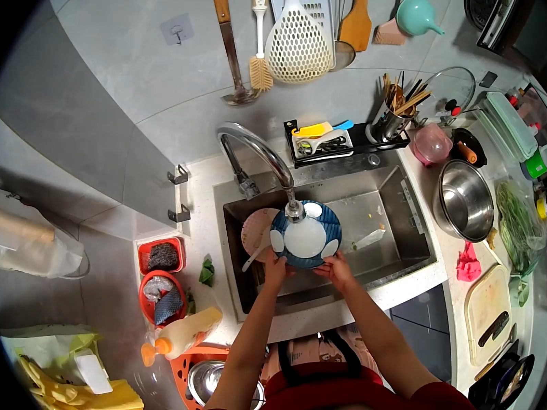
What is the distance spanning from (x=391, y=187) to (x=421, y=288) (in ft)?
1.356

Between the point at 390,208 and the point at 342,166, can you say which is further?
the point at 390,208

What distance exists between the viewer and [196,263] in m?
0.617

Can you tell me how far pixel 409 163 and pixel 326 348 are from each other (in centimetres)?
68.4

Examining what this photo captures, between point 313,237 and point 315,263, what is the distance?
0.092m

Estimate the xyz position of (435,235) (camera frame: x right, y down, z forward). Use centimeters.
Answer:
(56.0, 10.8, 57.1)

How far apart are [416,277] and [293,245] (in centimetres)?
41.6

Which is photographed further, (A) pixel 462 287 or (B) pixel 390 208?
(B) pixel 390 208

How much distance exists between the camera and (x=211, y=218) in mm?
669

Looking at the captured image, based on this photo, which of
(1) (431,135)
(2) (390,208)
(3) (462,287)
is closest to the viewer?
(3) (462,287)

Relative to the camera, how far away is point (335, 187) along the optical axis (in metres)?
0.798

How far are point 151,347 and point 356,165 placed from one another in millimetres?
765

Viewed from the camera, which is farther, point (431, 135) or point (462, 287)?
point (431, 135)

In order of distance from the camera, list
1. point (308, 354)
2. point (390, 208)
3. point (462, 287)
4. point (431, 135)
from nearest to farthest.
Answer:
point (308, 354)
point (462, 287)
point (431, 135)
point (390, 208)

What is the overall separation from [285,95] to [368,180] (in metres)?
0.540

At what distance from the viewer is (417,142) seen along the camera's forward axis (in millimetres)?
622

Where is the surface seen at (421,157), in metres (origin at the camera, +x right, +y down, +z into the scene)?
(0.550, -0.183, 0.631)

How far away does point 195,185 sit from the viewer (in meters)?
0.713

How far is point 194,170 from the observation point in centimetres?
74.4

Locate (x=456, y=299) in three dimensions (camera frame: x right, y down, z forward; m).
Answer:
(0.634, 0.340, 0.470)

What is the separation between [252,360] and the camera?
34.3 cm

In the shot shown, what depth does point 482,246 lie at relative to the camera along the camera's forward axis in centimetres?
52.2

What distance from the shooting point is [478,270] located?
453 millimetres
